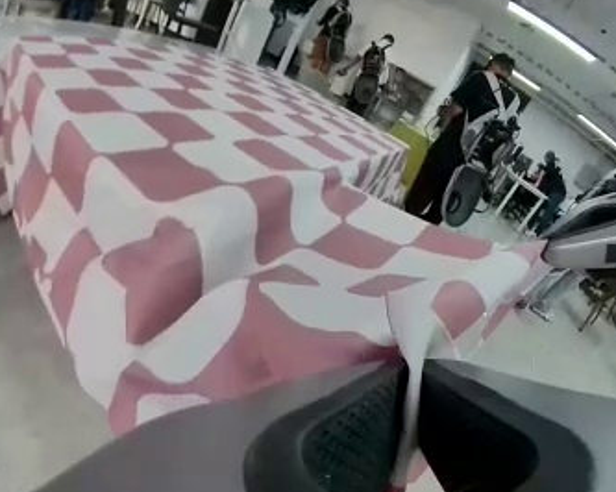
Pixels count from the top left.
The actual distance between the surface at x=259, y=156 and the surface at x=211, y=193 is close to 0.1 metres.
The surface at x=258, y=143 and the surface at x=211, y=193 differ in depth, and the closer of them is the surface at x=211, y=193.
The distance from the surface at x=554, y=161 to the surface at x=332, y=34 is 4.2 metres.
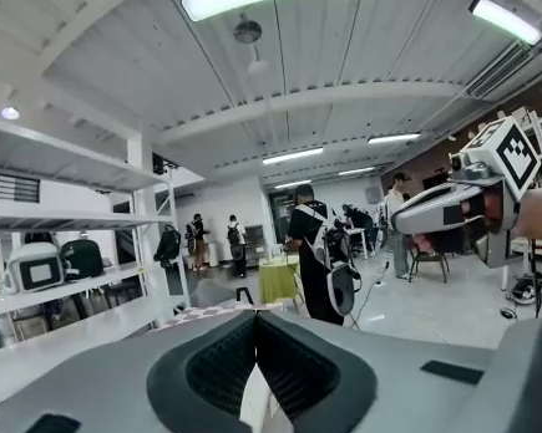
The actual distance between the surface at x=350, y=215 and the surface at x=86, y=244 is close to 5.0 metres.
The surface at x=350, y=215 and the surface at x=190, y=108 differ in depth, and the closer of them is the surface at x=190, y=108.
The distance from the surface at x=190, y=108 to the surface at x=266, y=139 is 1.7 metres.
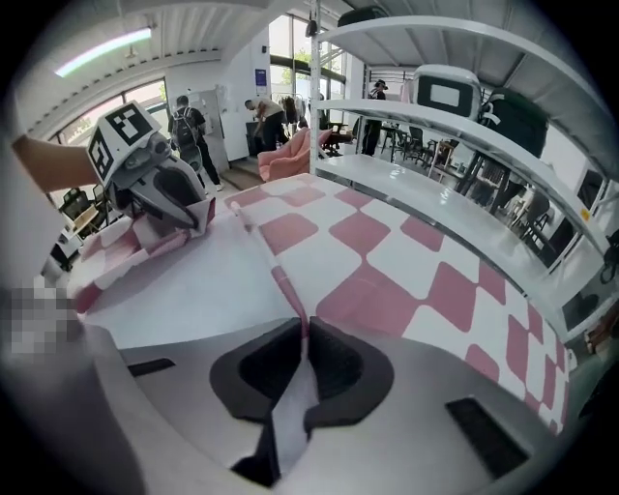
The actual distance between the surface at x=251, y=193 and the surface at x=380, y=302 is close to 0.3 metres.
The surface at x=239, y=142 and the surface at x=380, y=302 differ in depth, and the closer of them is the surface at x=380, y=302.
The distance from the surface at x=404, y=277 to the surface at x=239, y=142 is 3.7 metres.
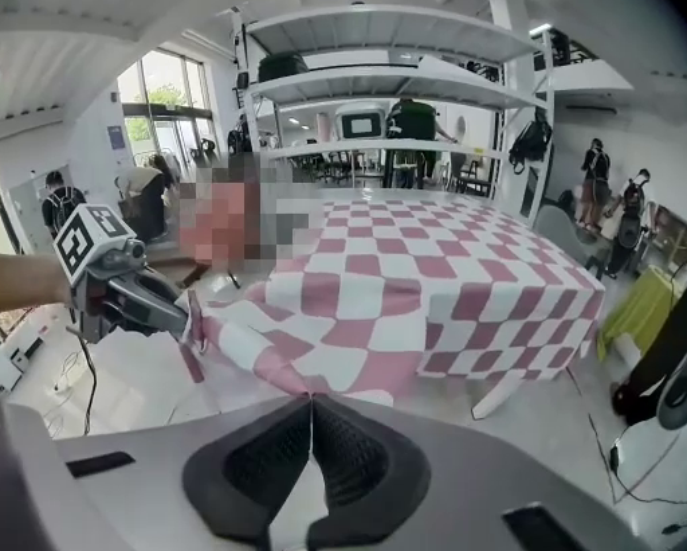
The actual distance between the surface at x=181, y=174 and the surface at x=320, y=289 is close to 5.2 metres.
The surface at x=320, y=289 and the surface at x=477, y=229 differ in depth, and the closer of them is the surface at x=320, y=289.
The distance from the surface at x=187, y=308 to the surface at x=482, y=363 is 0.6 metres.
